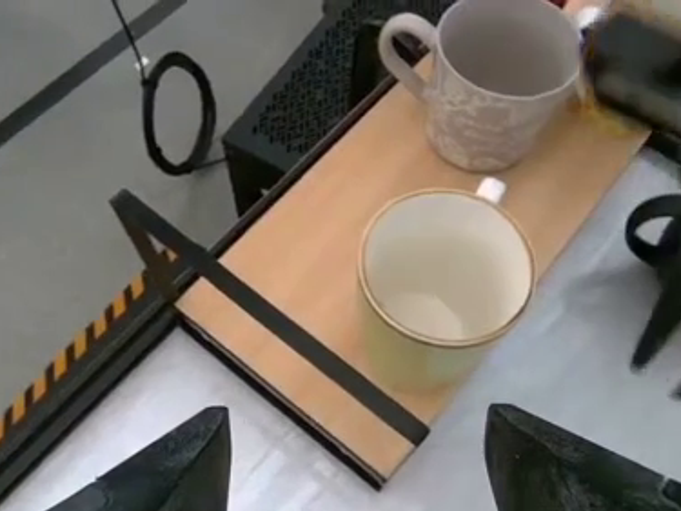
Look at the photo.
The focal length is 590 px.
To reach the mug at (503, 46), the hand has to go right.
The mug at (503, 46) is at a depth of 43.1 centimetres.
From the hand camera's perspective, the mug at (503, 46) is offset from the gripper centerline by 10.7 centimetres up.
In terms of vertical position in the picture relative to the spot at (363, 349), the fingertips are further down.
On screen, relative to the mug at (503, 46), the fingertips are lower.
